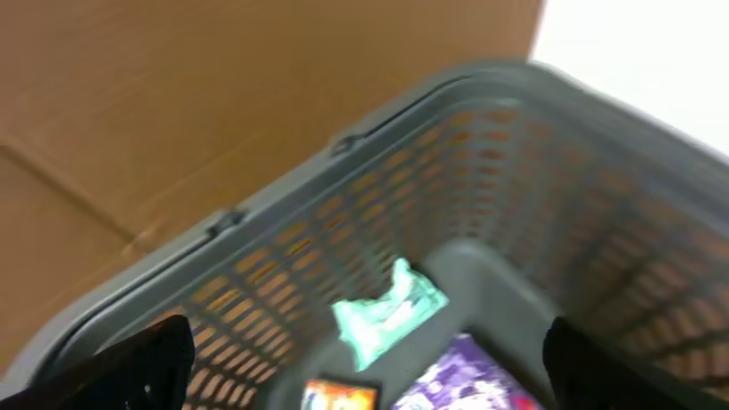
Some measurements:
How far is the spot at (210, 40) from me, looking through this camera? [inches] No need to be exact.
11 in
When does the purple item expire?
I can't tell its expiry date from this photo.
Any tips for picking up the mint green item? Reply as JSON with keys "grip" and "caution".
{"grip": "pinch it gently by a raised edge or corner", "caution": "it looks light and crinkly, so avoid squeezing hard and keep the fingers clear of the basket wall"}
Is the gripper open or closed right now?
It's open, with a wide gap between the two dark fingers.
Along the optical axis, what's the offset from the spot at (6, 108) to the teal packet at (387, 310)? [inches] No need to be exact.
7 in
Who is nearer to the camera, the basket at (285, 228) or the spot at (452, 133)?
the basket at (285, 228)
